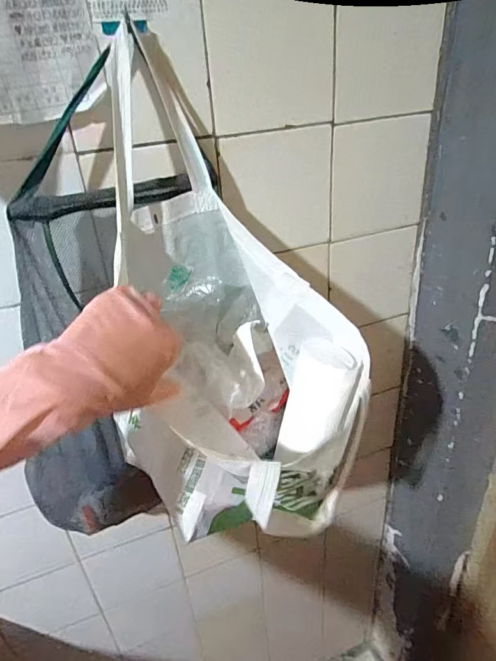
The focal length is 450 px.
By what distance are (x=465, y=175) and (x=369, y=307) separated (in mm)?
229

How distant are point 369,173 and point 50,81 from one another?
0.397 m

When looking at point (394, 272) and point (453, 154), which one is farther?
point (394, 272)

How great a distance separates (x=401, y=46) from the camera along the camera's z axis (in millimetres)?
534

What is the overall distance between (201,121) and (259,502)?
1.310ft

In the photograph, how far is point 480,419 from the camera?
0.775 meters

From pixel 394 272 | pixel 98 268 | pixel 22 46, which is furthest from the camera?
pixel 394 272

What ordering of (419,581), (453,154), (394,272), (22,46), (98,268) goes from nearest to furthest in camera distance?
1. (22,46)
2. (98,268)
3. (453,154)
4. (394,272)
5. (419,581)

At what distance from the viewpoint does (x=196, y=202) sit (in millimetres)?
493

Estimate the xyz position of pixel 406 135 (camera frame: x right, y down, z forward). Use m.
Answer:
(0.211, -0.261, 0.596)

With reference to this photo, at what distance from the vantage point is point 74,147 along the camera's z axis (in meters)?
0.464

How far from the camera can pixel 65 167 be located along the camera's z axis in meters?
0.467

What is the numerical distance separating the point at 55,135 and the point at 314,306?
0.298 metres

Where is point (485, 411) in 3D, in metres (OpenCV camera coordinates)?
(0.409, 0.139, 0.769)

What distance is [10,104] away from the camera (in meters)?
0.406

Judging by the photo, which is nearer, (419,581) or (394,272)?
(394,272)

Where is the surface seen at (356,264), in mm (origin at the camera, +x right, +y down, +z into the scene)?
(162, -98, 667)

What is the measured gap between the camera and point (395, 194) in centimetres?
63.3

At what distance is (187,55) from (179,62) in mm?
11

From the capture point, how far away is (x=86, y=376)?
298 mm

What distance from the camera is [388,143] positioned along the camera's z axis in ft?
1.949

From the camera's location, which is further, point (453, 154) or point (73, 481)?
point (453, 154)

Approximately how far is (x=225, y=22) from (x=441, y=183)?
36.1 cm
